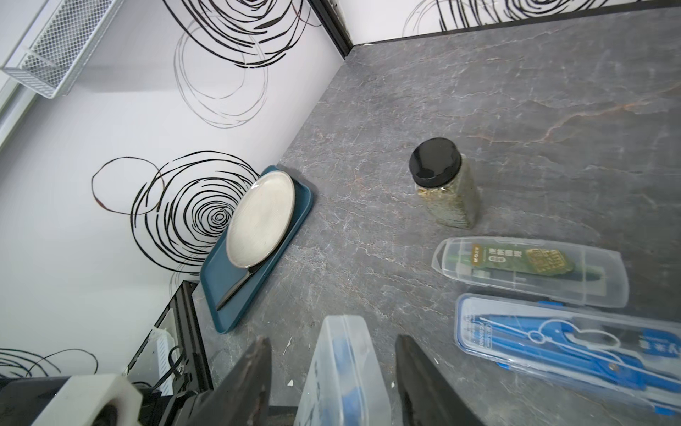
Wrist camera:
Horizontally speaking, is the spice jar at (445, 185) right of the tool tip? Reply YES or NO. YES
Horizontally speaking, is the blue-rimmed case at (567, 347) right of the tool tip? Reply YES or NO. YES
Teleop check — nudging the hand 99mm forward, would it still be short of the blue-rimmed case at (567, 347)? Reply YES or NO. NO
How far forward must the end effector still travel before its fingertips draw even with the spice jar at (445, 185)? 13.4cm
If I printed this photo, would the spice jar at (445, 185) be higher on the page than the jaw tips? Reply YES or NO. YES
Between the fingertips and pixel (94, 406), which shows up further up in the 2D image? the fingertips
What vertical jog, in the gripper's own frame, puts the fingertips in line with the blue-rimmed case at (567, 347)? 7.6cm down
